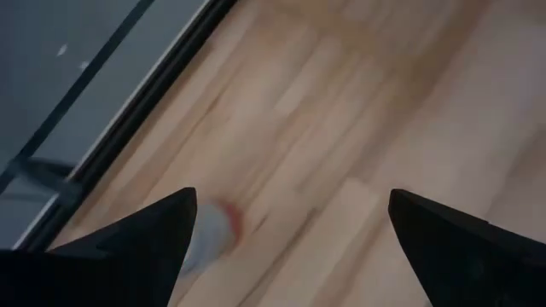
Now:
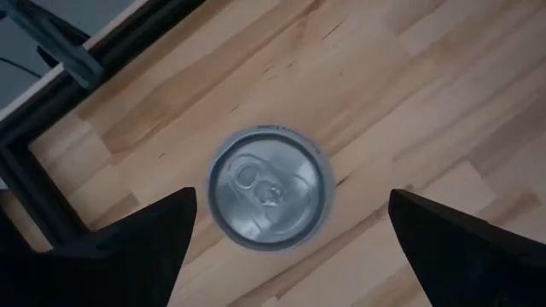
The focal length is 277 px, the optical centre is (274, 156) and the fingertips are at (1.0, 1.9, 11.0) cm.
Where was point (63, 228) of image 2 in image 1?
out of view
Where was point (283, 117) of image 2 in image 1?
[211, 185]
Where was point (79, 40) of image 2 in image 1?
[64, 175]
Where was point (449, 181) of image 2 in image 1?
[342, 196]
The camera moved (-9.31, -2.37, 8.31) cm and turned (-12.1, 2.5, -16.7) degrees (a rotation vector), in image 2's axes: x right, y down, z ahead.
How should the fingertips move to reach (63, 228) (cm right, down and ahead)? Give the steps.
Match in image 1: out of view, so can't triangulate
Estimated depth ≈ 22.8 cm
Right of the camera ≈ -17.6 cm
Down from the camera ≈ 6.0 cm
From the fingertips = (right, down, depth) - fingertips = (-17.6, 6.0, 22.8) - (1.0, 1.9, 11.0) = (-18.6, 4.1, 11.8) cm
Between the fingers? no
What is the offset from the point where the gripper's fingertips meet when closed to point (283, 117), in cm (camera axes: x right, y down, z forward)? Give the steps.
Match in image 1: (211, 185)
Lens distortion: small
With the camera's turn undone = (211, 185) rotated by (12.1, -2.5, 16.7) degrees = (201, 106)
Shift in x = 201 - 283 = -82 px
Pixels from centre = 201 - 274 = -73 px
Depth = (focal length * move right - pixels from centre * move ahead) / shift = (277 * (-9.31) - (-73) * 8.31) / (-82) = (-2578.87 - (-606.63)) / (-82) = -1972.24 / (-82) = 24.1 cm
Right of the camera = (x - centre x) * depth / focal length = (283 - 274) * 24.1 / 277 = 0.8 cm
Down from the camera = (y - centre y) * depth / focal length = (117 - 156) * 24.1 / 277 = -3.4 cm
From the fingertips = (right, down, depth) - fingertips = (0.8, -3.4, 24.1) - (1.0, 1.9, 11.0) = (-0.2, -5.3, 13.1) cm
Between the fingers? no
